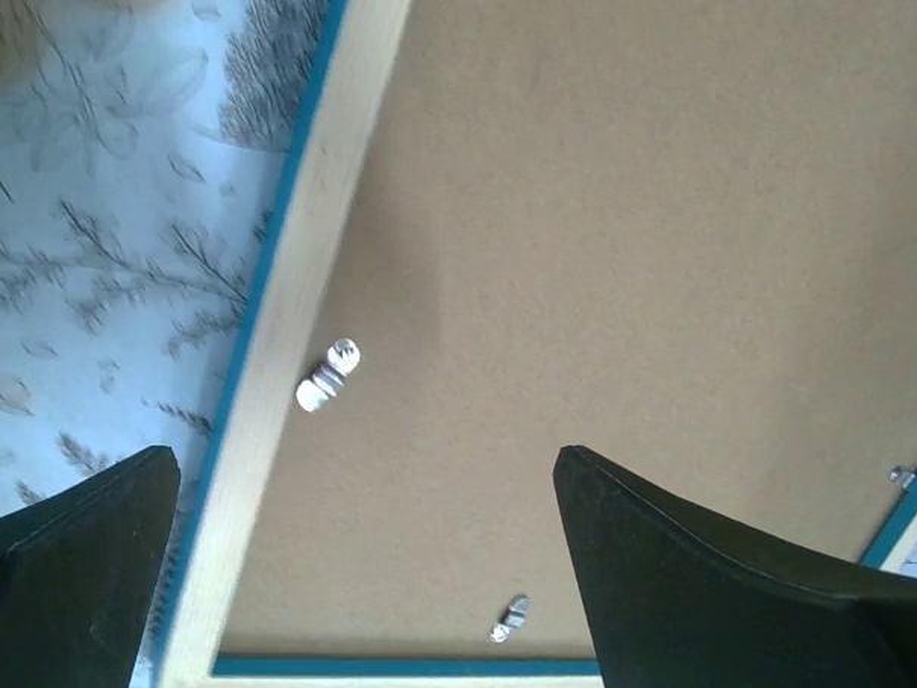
How far must the jaws travel forward to reach the level of the metal clip at (320, 387)? Give it in millimetres. Tell me briefly.
Approximately 39 millimeters.
The brown backing board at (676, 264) is to the right of the end effector, true? Return a boolean.
True
how far left-right is the metal clip at (320, 387) relative to the hand
Give it in millimetres. Tell me briefly.
Just about 15 millimeters to the left.
